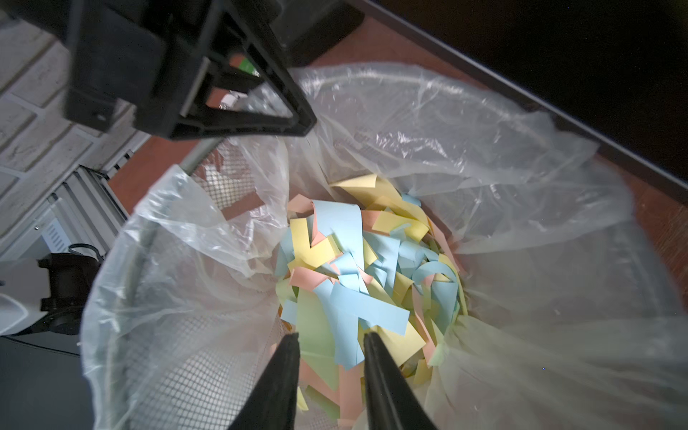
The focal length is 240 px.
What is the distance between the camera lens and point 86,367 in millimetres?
116

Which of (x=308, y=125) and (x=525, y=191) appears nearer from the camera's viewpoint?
(x=525, y=191)

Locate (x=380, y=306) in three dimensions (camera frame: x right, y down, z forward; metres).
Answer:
(0.041, 0.076, 0.207)

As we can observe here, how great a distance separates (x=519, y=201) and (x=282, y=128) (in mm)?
130

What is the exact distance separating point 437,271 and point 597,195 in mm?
147

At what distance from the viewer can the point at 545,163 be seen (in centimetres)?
10.1

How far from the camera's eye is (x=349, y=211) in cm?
21.7

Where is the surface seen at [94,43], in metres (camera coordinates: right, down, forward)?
(-0.077, -0.050, 0.077)

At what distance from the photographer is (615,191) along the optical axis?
89mm

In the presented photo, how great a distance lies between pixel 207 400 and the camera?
0.155m

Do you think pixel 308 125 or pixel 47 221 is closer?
pixel 308 125

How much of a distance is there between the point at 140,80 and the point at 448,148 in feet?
0.458

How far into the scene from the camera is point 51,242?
50.5 centimetres

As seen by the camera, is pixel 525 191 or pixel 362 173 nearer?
pixel 525 191

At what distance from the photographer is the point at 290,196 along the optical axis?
8.68 inches

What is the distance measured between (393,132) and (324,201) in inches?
3.94

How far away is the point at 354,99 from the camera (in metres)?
0.137

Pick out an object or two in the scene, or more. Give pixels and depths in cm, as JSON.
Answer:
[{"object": "pastel scraps", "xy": [354, 298], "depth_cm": 21.3}]
